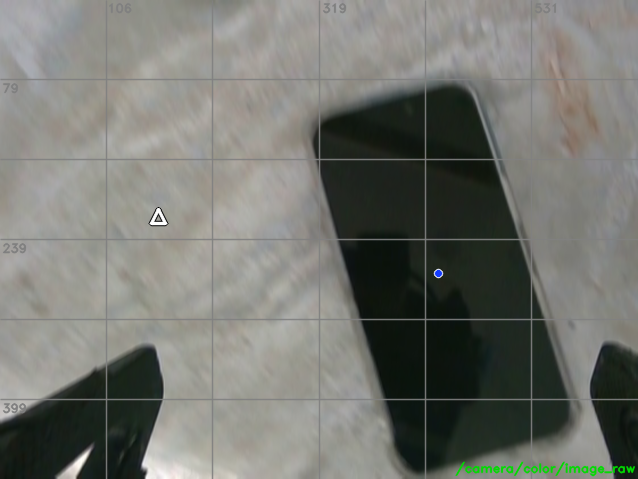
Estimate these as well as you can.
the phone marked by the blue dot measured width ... 6.8 centimeters
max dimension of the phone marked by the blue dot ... 14.2 centimeters
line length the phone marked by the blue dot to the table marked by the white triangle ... 11.9 centimeters
